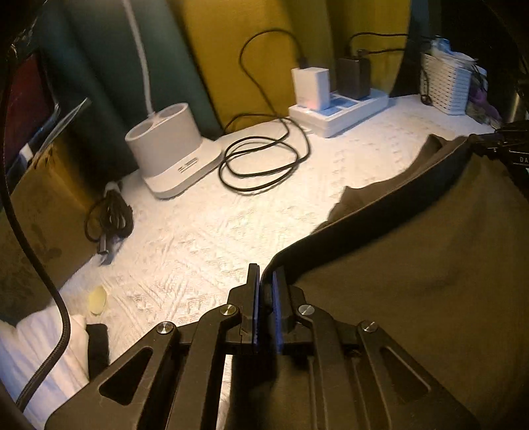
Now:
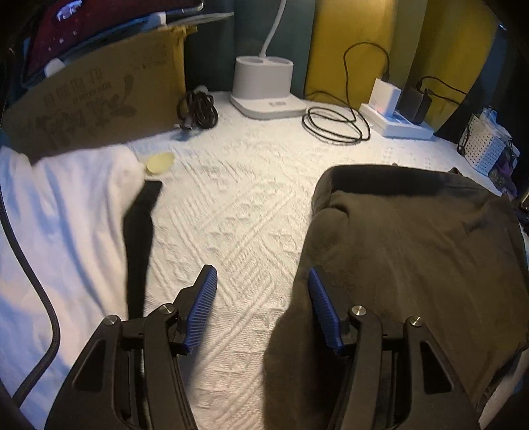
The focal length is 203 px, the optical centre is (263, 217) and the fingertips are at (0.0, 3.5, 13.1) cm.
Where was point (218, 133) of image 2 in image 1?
[135, 240]
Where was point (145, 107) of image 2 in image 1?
[64, 242]
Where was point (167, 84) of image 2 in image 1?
[67, 214]
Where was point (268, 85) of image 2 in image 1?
[171, 147]
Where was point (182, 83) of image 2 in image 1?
[77, 205]
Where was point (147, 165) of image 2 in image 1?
[89, 307]
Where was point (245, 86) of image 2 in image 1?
[146, 163]
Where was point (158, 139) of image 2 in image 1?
[91, 267]
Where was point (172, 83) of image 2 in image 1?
[70, 210]
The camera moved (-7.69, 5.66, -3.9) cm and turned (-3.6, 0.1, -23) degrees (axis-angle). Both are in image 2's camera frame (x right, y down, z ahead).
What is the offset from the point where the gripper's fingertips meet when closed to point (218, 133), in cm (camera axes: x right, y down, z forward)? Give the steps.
Match in image 1: (135, 240)
Lens distortion: too large to triangulate
Depth ≈ 21.8 cm
Right of the camera ≈ -5.3 cm
Down from the camera ≈ -9.9 cm
Offset = (right, down, depth) - fingertips = (-5.3, -9.9, 21.8) - (0.0, 3.5, 13.1) = (-5.3, -13.4, 8.7) cm
If I closed now, would that point be between the fingertips? no
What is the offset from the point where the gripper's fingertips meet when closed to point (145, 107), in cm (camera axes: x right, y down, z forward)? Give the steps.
Match in image 1: (64, 242)
Lens distortion: too large to triangulate
Depth ≈ 17.4 cm
Right of the camera ≈ -13.3 cm
Down from the camera ≈ -12.4 cm
Offset = (right, down, depth) - fingertips = (-13.3, -12.4, 17.4) - (0.0, 3.5, 13.1) = (-13.3, -15.9, 4.3) cm
If I closed now, would that point be between the fingertips? no
